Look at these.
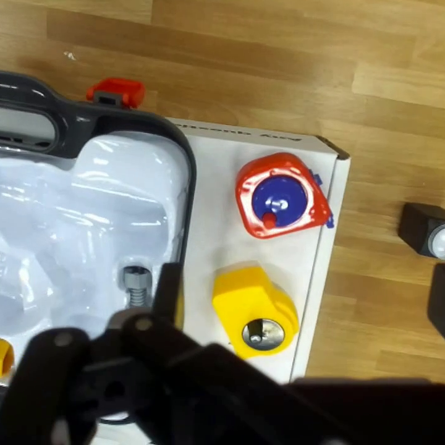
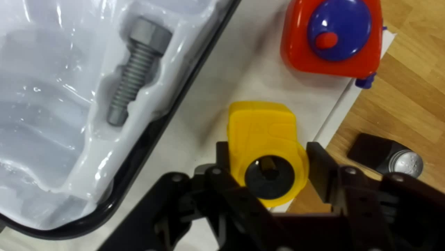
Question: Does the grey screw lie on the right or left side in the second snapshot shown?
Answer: Left

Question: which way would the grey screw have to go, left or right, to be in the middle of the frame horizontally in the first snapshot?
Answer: Right

